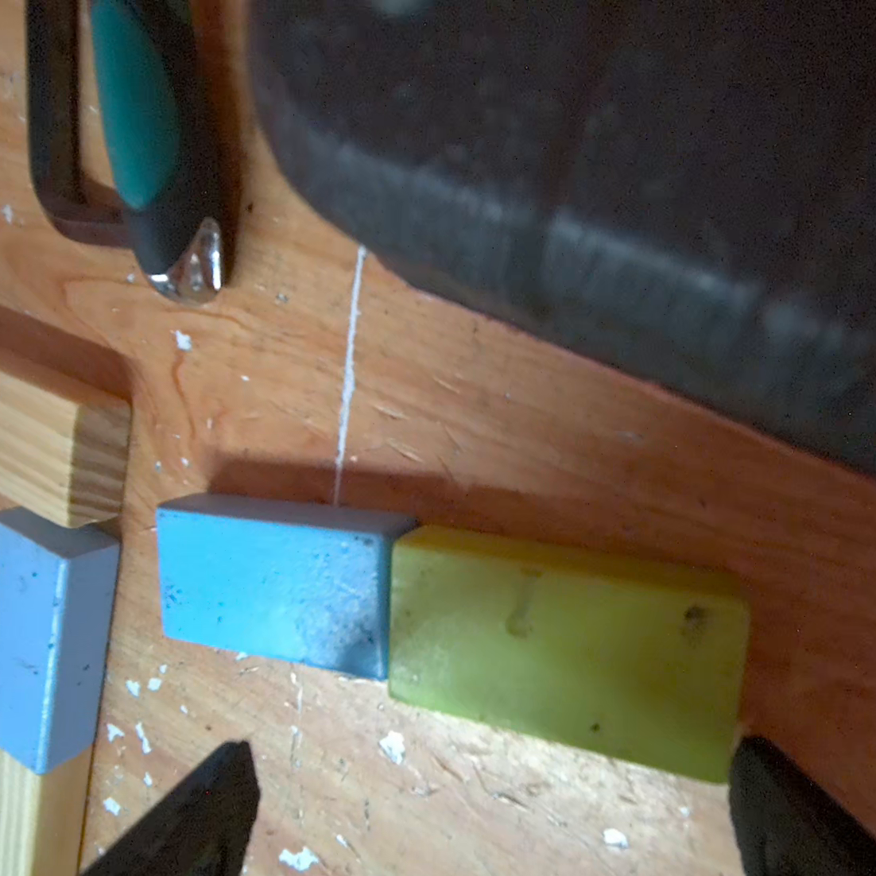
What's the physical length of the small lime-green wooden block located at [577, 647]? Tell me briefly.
61 mm end to end.
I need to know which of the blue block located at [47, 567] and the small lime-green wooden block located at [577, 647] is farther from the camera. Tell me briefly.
The blue block.
